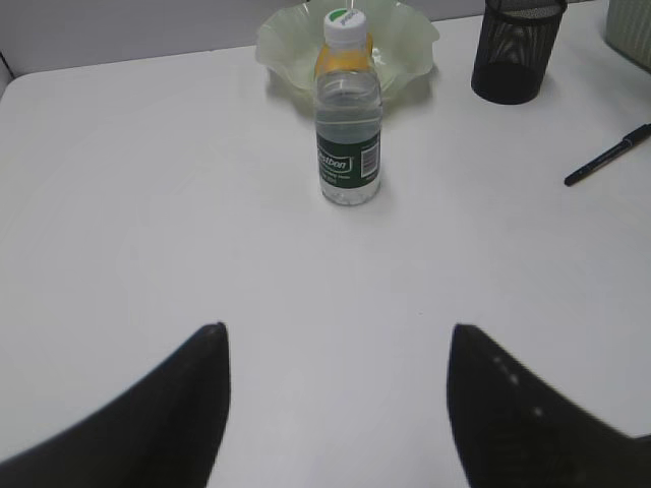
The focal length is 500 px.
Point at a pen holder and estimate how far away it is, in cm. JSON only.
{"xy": [521, 27], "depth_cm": 51.5}
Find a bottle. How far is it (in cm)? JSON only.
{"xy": [349, 97], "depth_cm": 39.5}
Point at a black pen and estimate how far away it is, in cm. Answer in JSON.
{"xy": [629, 141], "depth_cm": 50.9}
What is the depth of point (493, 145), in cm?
52.8
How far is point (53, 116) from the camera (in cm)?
59.5
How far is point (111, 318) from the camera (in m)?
0.409
